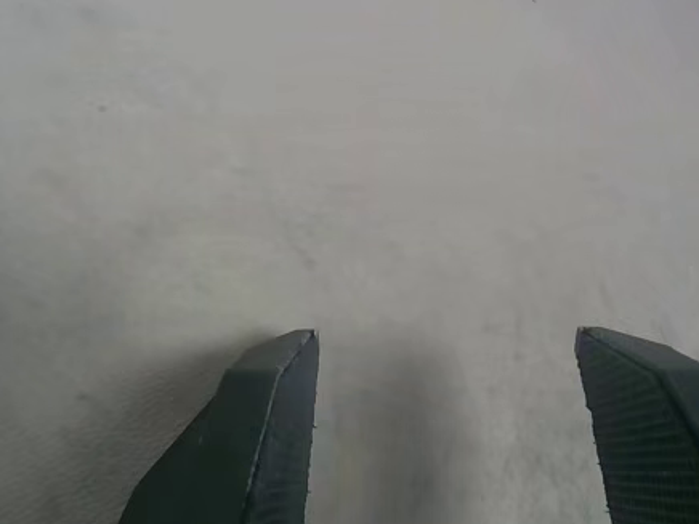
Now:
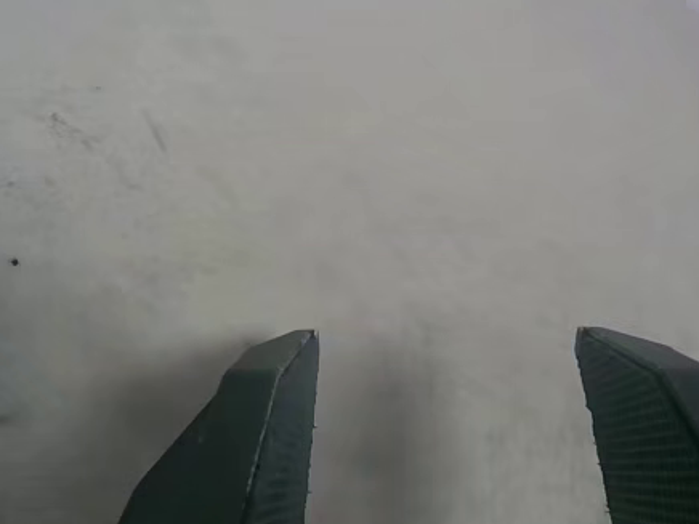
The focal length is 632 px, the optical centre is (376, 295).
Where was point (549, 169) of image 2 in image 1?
[502, 146]
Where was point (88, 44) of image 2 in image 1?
out of view
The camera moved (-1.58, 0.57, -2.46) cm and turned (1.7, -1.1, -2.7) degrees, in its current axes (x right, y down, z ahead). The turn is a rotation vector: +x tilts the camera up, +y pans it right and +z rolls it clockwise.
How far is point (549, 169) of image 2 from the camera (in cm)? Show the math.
In image 1: (502, 146)
Lens distortion: small
Corrected for the turn = (502, 146) rotated by (-1.7, 1.1, 2.7) degrees = (520, 171)
Disparity in x = 520 − 549 = -29 px
Pixels from centre = 520 − 376 = 144 px
Depth = (focal length × move right − pixels from centre × move ahead) / disparity = (632 × (-1.58) − 144 × (-2.46)) / (-29) = (-998.56 − (-354.24)) / (-29) = -644.32 / (-29) = 22.2 cm
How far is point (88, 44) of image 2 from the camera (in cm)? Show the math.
In image 1: out of view, so can't triangulate
Estimated depth ≈ 12.8 cm
